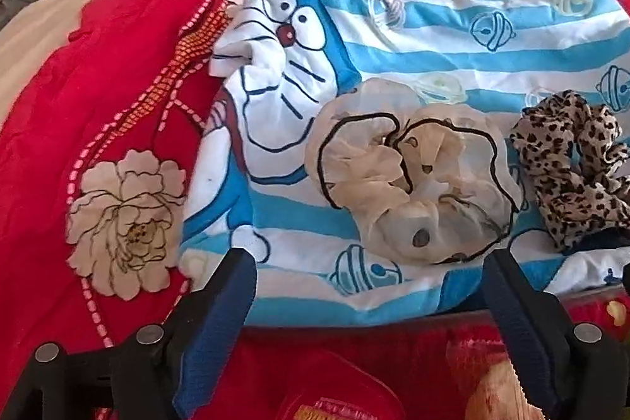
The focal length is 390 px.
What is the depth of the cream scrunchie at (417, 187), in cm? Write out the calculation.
Real span ~ 7.9 cm
Edge pixels: (388, 260), (438, 103)
Span in pixels = sqrt((438 - 388)**2 + (260 - 103)**2) = 165 px
Depth = focal length * real span / span in pixels = 390 * 7.9 / 165 = 18.7 cm
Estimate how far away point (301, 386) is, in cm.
13.7
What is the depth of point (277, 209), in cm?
20.5
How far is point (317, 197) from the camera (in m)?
0.22
